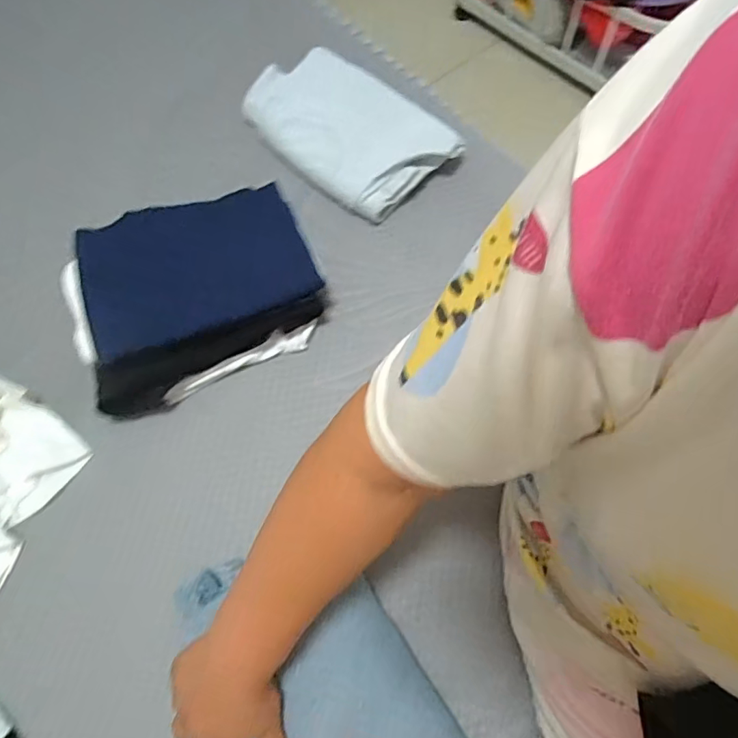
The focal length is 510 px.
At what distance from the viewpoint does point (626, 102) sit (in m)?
0.145

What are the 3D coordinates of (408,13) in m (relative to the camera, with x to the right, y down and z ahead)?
(0.132, -1.201, 1.686)

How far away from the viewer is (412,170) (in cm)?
66.3

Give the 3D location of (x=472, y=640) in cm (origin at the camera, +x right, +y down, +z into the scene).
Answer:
(9.9, 26.0, 49.6)

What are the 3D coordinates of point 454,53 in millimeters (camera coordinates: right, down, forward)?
(286, -1064, 1690)

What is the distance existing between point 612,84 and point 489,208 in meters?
0.556

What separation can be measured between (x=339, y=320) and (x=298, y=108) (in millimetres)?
321

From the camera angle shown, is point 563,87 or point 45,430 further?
point 563,87

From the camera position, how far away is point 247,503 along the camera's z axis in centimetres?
68.2

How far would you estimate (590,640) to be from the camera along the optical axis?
0.404 m

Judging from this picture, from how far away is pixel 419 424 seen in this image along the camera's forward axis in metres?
0.256

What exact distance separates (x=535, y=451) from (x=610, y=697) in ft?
0.937

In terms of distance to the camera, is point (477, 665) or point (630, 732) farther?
point (477, 665)

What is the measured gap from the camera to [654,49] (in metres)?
0.140

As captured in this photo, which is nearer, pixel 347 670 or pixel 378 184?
pixel 347 670

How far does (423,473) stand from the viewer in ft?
0.913

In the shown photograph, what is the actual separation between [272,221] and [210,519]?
38.3 cm

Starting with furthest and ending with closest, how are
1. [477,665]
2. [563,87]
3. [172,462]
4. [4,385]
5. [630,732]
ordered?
[563,87]
[172,462]
[4,385]
[477,665]
[630,732]

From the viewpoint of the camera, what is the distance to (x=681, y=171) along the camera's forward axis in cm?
12.8

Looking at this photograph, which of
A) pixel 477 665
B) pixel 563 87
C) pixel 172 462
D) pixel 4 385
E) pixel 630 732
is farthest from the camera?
pixel 563 87

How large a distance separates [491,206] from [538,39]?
1.032 meters

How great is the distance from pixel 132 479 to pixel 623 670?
54.7 centimetres

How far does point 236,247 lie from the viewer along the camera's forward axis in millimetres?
578
